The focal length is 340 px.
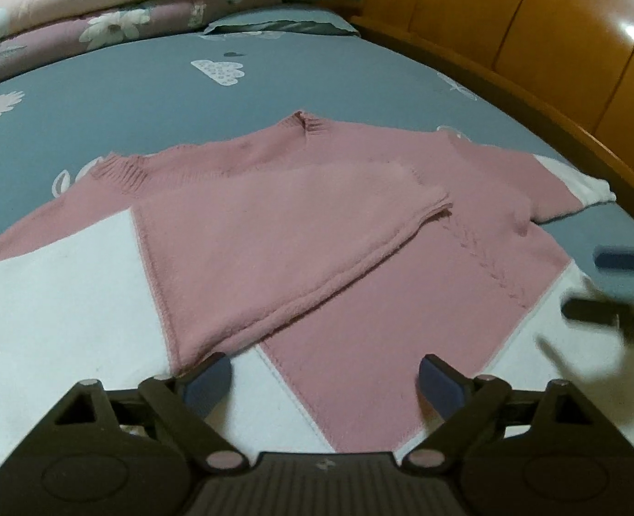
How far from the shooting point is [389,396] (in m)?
0.144

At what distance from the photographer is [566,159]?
50.7 centimetres

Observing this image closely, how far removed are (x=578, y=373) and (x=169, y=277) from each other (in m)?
0.258

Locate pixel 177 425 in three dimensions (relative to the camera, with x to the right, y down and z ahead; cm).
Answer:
(-3.3, 3.8, 6.8)

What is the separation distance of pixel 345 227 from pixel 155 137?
0.191 metres

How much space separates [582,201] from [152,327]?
1.620 ft

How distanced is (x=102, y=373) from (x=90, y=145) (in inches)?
8.92

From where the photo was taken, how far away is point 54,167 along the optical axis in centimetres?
22.3

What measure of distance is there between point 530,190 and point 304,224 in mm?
263

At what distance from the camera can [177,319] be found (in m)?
0.149

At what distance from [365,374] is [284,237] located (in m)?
0.093

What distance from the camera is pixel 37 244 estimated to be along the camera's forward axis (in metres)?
0.161

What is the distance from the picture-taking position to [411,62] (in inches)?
26.50

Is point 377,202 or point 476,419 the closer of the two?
point 476,419

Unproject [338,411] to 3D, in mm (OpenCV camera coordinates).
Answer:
(9, 65, 136)

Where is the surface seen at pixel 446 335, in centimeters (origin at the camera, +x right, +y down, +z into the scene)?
(7.1, 4.1, 17.4)

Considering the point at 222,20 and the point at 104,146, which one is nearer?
the point at 104,146

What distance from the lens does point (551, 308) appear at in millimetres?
203

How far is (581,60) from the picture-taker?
417 millimetres

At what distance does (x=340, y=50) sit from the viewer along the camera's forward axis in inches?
24.15

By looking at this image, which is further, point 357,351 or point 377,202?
point 377,202

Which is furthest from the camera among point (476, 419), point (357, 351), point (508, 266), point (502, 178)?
point (502, 178)

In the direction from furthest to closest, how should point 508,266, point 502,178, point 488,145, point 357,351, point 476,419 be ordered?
point 488,145, point 502,178, point 508,266, point 357,351, point 476,419
